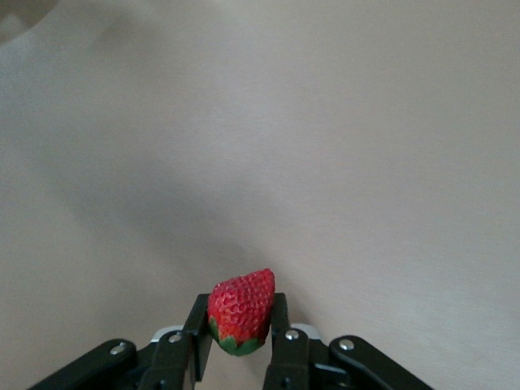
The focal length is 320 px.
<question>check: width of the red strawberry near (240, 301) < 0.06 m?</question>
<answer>yes</answer>
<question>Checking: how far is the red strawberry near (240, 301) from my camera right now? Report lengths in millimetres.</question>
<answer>Looks like 128 mm.</answer>
